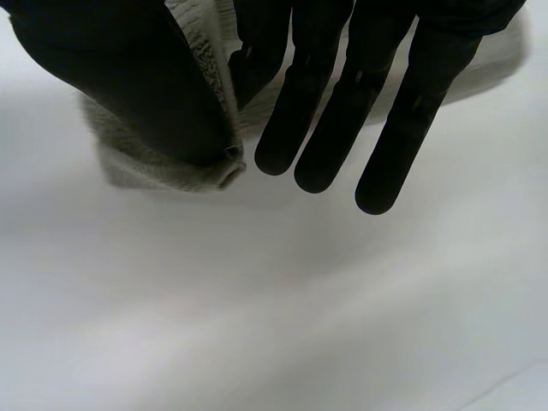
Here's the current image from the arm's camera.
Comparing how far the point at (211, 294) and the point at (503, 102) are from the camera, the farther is the point at (503, 102).
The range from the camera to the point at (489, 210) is 0.247 m.
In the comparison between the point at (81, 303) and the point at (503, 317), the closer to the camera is the point at (81, 303).
